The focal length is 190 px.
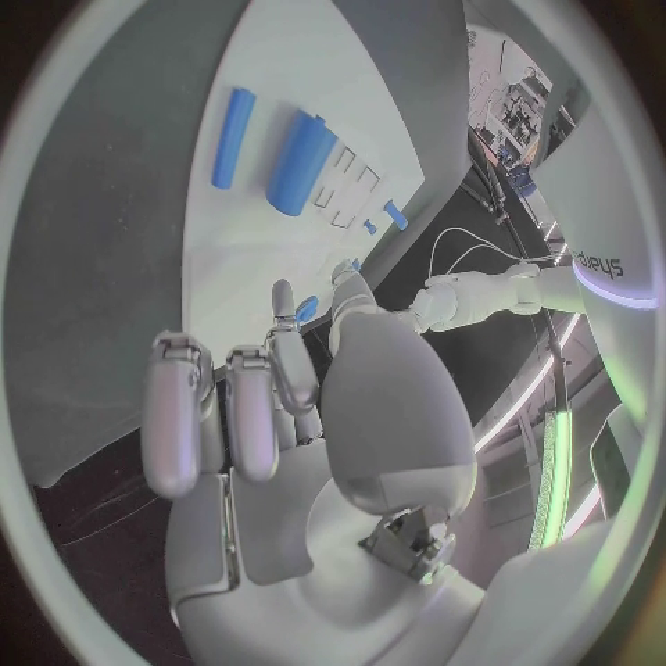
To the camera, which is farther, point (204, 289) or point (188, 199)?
point (204, 289)

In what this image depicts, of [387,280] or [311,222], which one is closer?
[311,222]

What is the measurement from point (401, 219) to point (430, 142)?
0.13 metres

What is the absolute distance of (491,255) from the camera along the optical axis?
0.57m

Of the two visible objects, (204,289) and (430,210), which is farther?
(430,210)

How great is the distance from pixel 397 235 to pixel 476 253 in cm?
43.3

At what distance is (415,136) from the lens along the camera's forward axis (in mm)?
193

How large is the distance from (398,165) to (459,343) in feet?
3.10

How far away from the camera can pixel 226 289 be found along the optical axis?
19.1 centimetres

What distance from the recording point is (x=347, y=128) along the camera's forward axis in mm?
132

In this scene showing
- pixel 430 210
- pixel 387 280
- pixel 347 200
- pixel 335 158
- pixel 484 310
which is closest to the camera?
pixel 335 158

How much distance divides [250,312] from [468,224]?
82.5 cm

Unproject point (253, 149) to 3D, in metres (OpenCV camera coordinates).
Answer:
(-0.052, -0.102, 0.101)

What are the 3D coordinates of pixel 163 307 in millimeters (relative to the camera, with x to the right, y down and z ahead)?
(-157, -20, 138)

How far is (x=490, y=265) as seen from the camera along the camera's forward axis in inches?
22.98

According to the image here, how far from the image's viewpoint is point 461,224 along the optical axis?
1.980 feet

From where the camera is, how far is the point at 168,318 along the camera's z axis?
15.2cm

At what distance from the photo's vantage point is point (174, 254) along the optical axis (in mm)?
116

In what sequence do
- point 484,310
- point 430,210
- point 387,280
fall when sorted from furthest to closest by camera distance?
point 387,280 → point 430,210 → point 484,310

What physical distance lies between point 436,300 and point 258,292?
38.8cm

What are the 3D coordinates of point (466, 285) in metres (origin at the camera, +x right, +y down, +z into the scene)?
(0.349, -0.095, 0.387)

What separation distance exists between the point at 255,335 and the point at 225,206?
9.13 inches

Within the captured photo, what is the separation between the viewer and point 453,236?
63.5 centimetres
